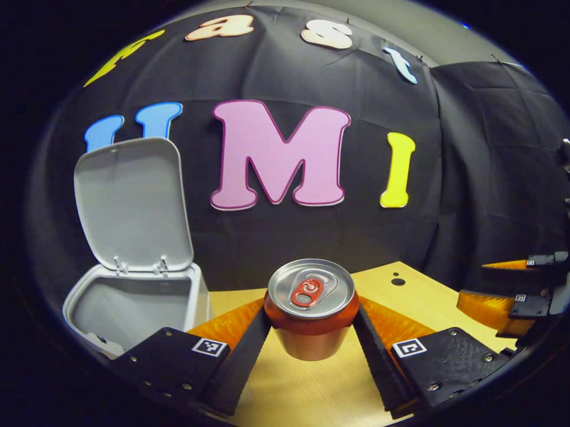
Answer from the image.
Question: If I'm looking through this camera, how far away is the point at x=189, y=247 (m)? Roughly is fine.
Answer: About 0.23 meters

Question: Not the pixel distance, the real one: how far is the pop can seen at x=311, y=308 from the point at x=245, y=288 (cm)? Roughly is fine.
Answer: About 52 centimeters

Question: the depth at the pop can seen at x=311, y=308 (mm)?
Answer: About 97 millimeters

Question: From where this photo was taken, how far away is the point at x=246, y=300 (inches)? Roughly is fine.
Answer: About 21 inches

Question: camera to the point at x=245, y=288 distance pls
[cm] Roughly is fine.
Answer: About 55 centimeters

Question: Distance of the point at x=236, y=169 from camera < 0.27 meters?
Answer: No

